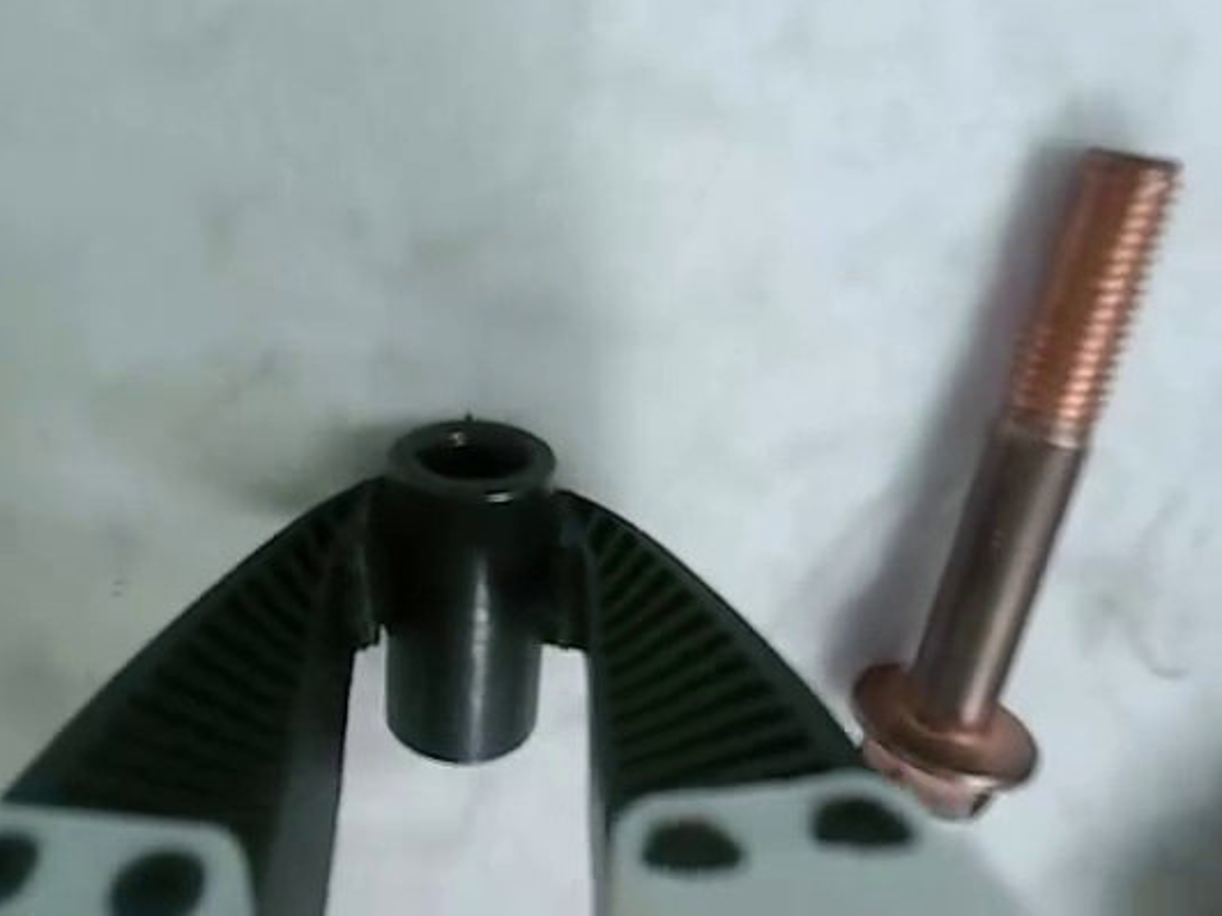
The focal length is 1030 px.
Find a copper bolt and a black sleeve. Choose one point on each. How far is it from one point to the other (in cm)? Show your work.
Copper bolt: pixel (1013, 502), depth ≈ 12.8 cm
Black sleeve: pixel (468, 606), depth ≈ 12.3 cm
Difference in the image plane ≈ 6.8 cm
Depth difference = 12.8 − 12.3 = 0.5 cm
Total distance = √(difference in the image plane² + depth difference²) = √(6.8² + 0.5²) = 6.8 cm
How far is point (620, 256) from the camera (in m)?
0.125
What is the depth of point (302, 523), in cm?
12.0
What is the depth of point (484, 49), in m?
0.115
